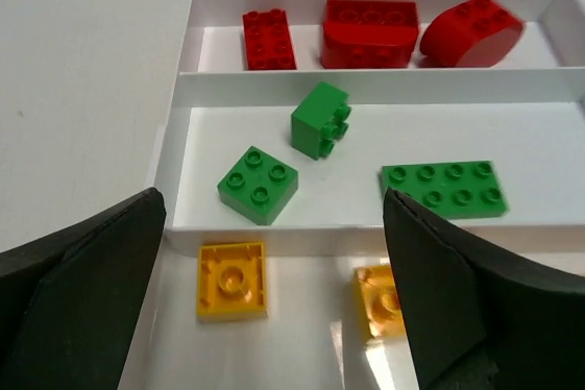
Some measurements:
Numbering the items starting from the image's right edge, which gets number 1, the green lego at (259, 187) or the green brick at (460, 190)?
the green brick

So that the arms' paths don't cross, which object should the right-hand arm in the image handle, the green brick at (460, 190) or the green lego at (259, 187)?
the green brick

